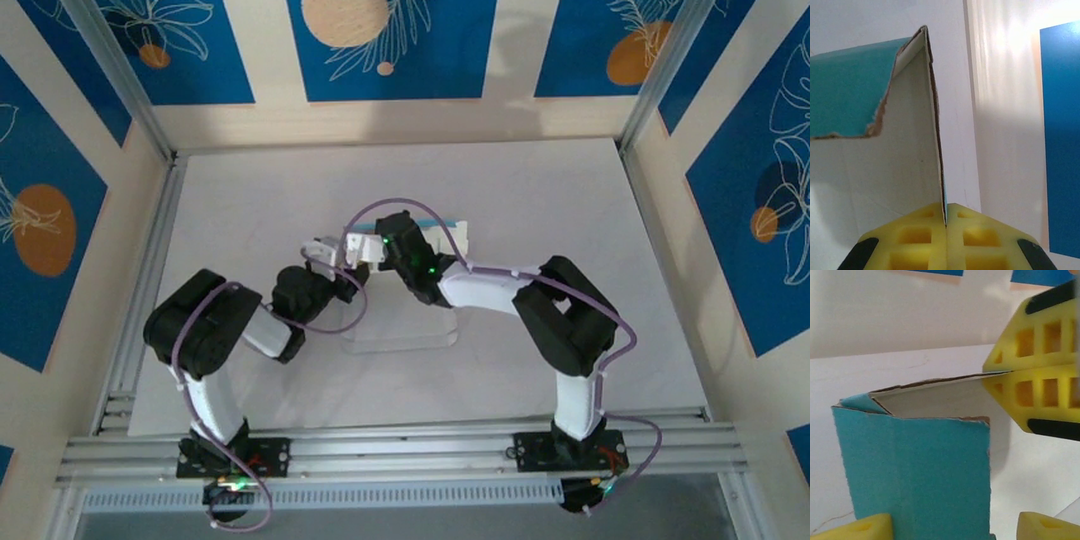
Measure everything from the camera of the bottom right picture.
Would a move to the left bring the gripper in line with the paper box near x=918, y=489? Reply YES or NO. YES
